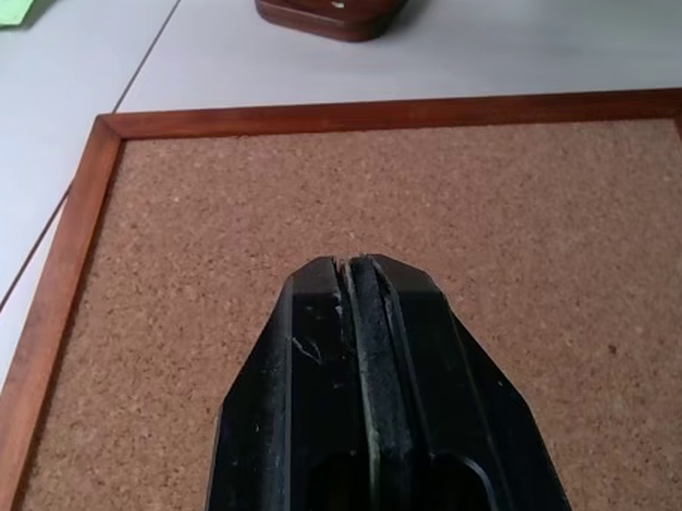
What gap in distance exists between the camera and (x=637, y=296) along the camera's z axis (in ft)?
0.716

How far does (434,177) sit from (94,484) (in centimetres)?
17.8

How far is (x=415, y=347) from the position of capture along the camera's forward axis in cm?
6.7

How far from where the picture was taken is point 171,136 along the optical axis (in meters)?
0.286

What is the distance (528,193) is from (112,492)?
193 mm

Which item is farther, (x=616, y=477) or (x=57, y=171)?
(x=57, y=171)

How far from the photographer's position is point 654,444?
0.625 feet

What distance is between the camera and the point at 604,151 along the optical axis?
0.261 meters

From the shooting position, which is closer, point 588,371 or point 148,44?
point 588,371

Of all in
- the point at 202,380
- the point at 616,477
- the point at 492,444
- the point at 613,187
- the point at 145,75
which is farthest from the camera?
the point at 145,75

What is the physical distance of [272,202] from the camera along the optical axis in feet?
0.847

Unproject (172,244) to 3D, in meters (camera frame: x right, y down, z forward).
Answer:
(-0.072, -0.005, 0.248)

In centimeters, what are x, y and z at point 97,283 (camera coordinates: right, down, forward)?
(-10.0, 1.2, 23.8)

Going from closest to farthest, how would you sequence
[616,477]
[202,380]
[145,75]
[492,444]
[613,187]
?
[492,444]
[616,477]
[202,380]
[613,187]
[145,75]

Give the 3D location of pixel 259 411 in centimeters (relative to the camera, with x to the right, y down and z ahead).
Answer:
(-0.9, 1.7, 6.5)

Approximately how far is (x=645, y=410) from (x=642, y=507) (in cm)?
3.0

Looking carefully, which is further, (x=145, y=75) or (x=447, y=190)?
(x=145, y=75)

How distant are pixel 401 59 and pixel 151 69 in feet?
0.446

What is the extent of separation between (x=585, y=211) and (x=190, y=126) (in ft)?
0.598

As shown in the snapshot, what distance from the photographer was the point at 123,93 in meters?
0.311

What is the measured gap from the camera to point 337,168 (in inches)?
10.55

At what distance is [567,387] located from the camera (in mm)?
202

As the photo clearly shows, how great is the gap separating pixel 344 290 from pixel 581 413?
0.149 meters
